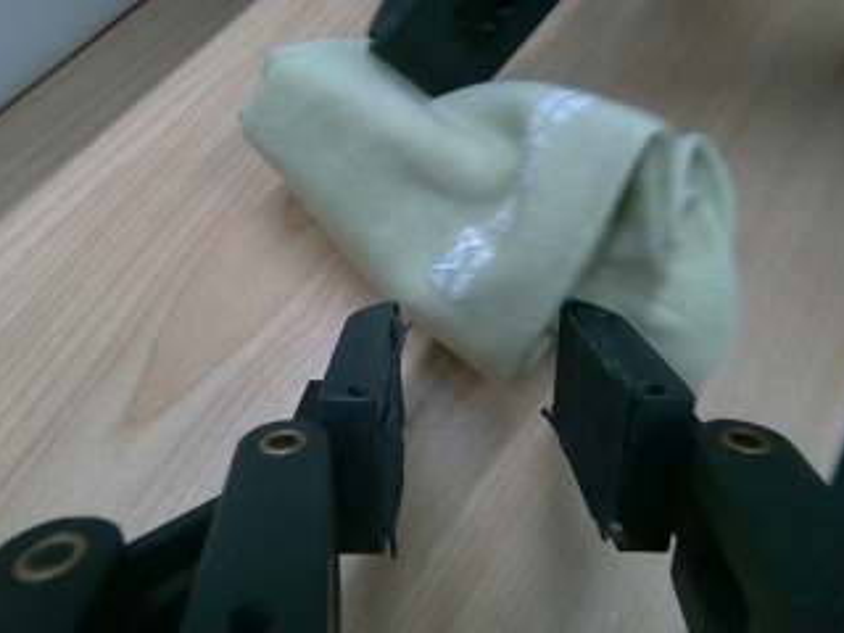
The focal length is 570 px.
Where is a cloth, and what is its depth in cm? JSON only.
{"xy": [510, 196], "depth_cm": 10.7}
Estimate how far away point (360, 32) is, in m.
0.166
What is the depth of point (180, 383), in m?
0.125
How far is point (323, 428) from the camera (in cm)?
7.3
